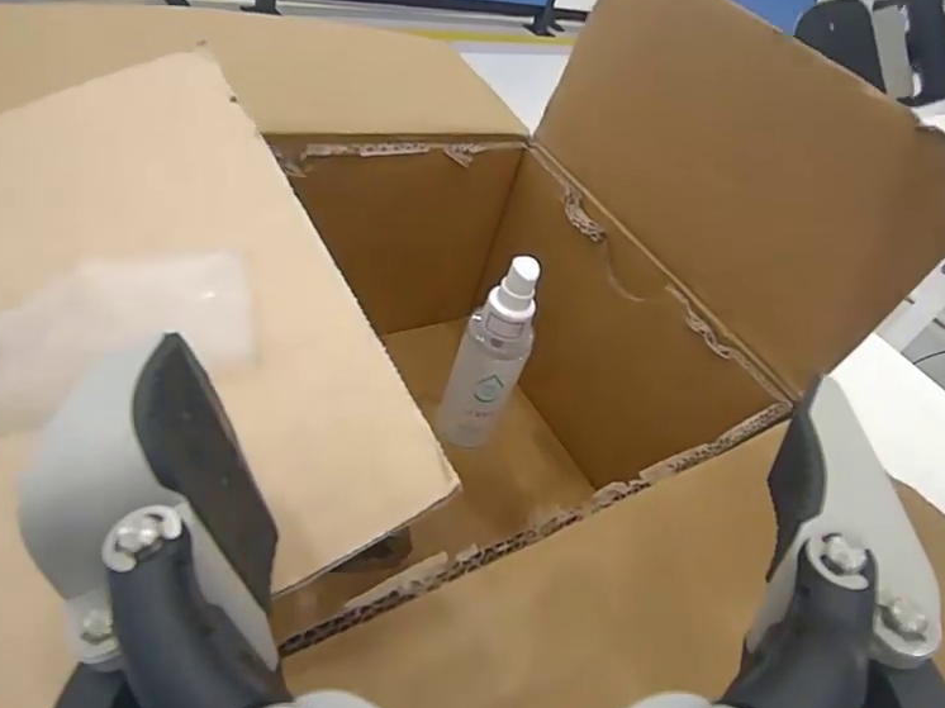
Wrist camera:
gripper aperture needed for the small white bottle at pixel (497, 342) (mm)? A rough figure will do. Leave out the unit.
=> 36
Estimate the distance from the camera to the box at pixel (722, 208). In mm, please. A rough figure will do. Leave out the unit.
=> 288
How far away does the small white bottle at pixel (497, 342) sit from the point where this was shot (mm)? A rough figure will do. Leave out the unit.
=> 321
